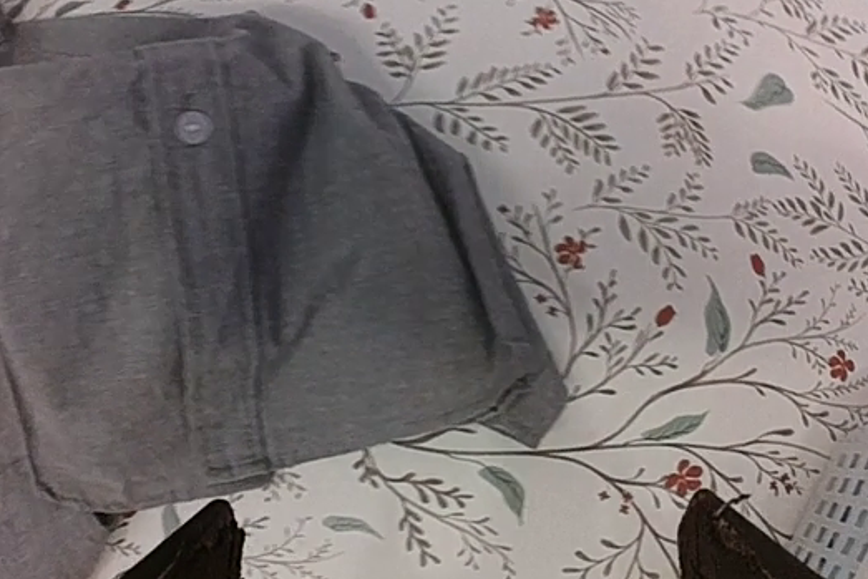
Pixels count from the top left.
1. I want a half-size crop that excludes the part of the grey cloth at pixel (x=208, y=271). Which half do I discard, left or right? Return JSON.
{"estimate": "left"}
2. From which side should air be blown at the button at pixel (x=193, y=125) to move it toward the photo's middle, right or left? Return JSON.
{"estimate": "left"}
